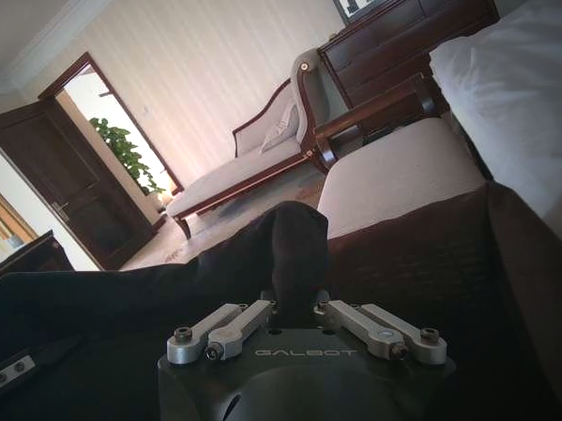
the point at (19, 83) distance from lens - 4.00 m
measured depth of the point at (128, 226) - 4.35 m
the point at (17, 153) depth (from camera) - 3.54 m
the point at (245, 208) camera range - 3.42 m
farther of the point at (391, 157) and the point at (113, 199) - the point at (113, 199)
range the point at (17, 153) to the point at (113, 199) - 1.04 m
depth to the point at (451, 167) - 0.97 m
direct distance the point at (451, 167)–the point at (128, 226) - 4.08 m
